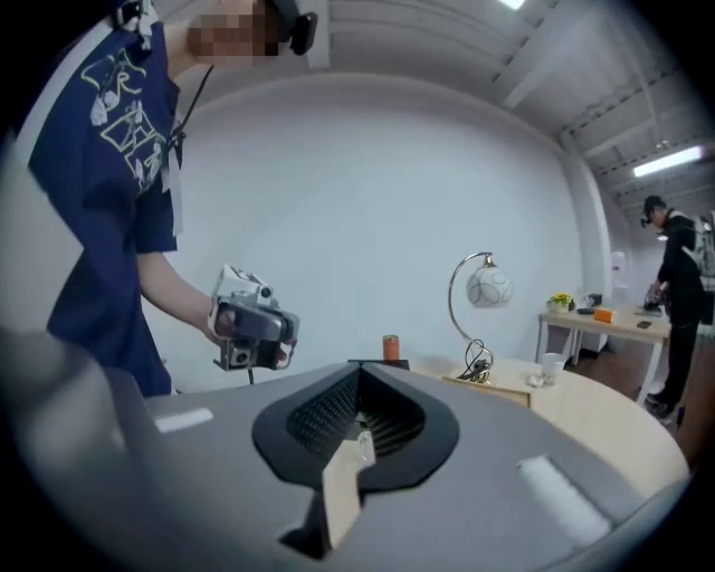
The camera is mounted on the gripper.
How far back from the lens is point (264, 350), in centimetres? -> 21.2 centimetres
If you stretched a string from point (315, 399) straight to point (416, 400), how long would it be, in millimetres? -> 44 millimetres
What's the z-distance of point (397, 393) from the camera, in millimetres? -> 73 millimetres
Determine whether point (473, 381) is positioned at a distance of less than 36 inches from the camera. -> yes
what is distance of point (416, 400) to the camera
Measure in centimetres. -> 6.3 centimetres
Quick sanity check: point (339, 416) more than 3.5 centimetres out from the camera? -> yes
